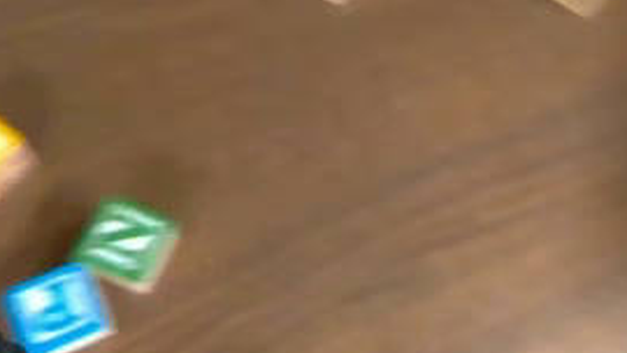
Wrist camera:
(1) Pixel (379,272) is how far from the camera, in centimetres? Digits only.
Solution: 37.4
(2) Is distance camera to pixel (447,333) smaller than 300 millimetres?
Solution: No
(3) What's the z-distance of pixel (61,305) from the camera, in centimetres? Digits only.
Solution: 32.3
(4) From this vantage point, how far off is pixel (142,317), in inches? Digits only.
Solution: 14.0
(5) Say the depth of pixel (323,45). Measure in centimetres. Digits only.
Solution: 40.3
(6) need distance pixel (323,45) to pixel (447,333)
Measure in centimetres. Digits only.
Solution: 16.1
